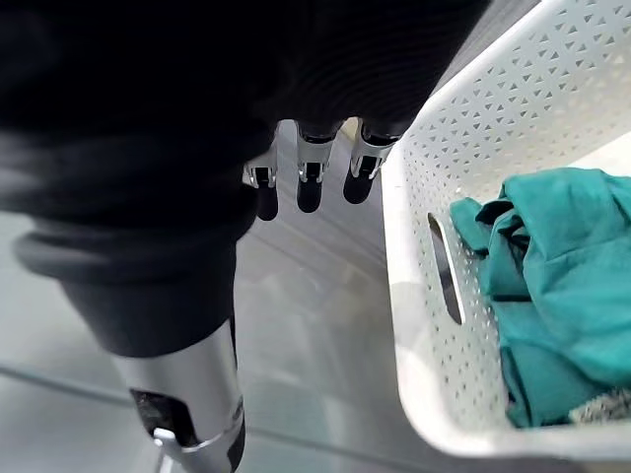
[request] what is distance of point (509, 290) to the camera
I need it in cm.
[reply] About 25.7 cm.
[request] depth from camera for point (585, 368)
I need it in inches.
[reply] About 7.5 in.
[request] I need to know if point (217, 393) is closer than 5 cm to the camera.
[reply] No.
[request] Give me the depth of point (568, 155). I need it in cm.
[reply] About 26.5 cm.
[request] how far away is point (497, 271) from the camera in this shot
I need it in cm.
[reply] About 26.0 cm.
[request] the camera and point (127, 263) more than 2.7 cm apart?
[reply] Yes.
